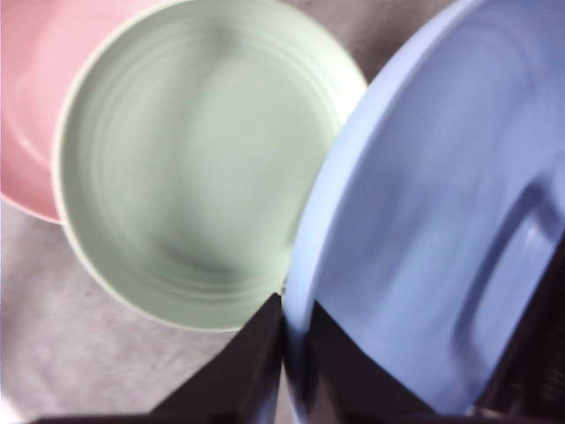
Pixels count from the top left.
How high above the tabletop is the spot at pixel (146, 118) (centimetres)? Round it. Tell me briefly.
The spot at pixel (146, 118) is 13 centimeters above the tabletop.

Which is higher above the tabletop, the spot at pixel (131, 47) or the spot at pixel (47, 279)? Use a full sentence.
Of the spot at pixel (131, 47) and the spot at pixel (47, 279), the spot at pixel (131, 47) is higher.

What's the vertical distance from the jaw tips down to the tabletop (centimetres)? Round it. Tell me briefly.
The fingertips are 18 centimeters off the tabletop.

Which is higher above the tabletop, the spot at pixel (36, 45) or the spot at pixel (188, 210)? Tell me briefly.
The one that's higher is the spot at pixel (36, 45).

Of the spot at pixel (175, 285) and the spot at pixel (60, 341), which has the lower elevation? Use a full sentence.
Of the spot at pixel (175, 285) and the spot at pixel (60, 341), the spot at pixel (60, 341) is lower.

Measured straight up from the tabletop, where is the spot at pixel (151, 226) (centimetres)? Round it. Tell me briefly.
The spot at pixel (151, 226) is 11 centimeters above the tabletop.

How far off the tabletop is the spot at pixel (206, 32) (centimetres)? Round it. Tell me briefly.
The spot at pixel (206, 32) is 13 centimeters above the tabletop.

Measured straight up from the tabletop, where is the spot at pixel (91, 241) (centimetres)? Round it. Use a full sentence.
Relative to the tabletop, the height of the spot at pixel (91, 241) is 14 centimeters.

